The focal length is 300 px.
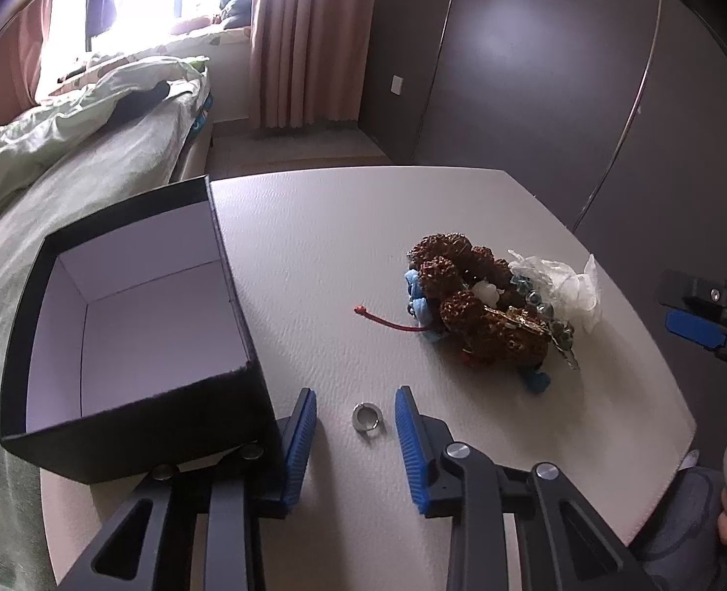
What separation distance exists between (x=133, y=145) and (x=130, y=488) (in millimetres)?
472

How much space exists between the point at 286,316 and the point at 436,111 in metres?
1.072

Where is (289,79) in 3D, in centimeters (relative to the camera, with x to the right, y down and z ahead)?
(-34.8, -106.5, 116.8)

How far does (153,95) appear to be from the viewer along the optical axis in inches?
17.83

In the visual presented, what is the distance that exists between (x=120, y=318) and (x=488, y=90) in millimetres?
948

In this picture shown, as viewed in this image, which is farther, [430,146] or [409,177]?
[430,146]

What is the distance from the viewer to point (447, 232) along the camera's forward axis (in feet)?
0.714

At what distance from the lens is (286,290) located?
16.1cm

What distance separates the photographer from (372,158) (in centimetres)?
130.8

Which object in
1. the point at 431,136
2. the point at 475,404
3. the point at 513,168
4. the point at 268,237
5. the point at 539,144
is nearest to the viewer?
the point at 475,404

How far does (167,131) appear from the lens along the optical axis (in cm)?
41.4

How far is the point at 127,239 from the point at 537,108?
0.816m

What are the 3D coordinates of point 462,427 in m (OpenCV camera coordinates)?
(0.045, 0.059, 0.121)

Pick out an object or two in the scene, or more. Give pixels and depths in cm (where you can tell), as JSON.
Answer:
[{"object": "small silver ring", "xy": [366, 419]}, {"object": "bed", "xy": [61, 175]}, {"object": "white table", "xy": [337, 256], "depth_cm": 18.4}, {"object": "dark wardrobe", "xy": [555, 78]}, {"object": "open black box", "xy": [125, 319], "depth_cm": 12.8}, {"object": "sheer white pouch", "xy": [563, 281], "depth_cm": 15.1}]

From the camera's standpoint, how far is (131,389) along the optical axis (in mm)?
106

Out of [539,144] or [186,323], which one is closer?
[186,323]

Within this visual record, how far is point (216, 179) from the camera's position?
3.512ft

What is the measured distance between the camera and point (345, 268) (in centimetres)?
17.8
